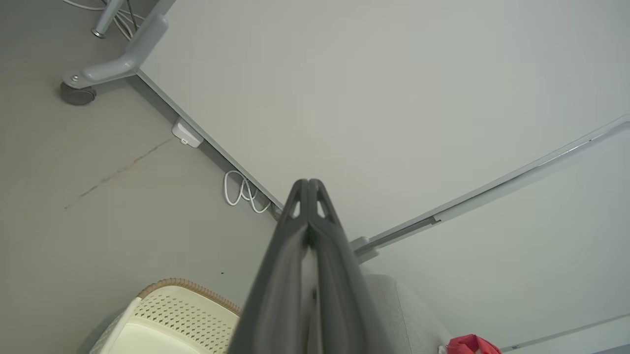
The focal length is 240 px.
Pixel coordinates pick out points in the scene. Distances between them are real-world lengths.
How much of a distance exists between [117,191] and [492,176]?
1051 mm

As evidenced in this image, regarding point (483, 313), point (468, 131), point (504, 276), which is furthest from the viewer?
point (483, 313)

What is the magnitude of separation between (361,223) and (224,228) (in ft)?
1.594

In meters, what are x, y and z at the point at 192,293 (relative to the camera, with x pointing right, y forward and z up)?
(-0.212, 0.407, -0.216)

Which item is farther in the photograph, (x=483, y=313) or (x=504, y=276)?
(x=483, y=313)

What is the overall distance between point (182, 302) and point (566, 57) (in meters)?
1.030

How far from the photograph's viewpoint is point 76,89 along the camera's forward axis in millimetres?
519

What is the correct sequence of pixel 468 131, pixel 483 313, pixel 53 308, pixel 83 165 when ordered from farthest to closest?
1. pixel 483 313
2. pixel 468 131
3. pixel 83 165
4. pixel 53 308

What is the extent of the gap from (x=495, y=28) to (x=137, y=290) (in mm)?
986

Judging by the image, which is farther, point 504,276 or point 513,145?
point 504,276

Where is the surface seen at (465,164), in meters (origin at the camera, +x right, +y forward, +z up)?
(0.475, 0.752, 0.014)

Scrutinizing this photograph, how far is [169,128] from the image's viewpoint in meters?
0.749

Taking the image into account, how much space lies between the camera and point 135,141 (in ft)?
2.060

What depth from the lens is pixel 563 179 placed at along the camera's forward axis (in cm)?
74.5

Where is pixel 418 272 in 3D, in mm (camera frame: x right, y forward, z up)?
(447, 1026, -445)

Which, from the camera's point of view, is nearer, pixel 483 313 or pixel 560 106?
pixel 560 106

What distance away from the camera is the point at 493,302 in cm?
109.5

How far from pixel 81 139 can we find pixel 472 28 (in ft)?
3.111

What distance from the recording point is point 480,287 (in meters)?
1.044

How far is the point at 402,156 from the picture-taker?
0.753 m

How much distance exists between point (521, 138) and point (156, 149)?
1.062 meters

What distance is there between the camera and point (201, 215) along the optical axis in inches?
26.59

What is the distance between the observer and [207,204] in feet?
2.347
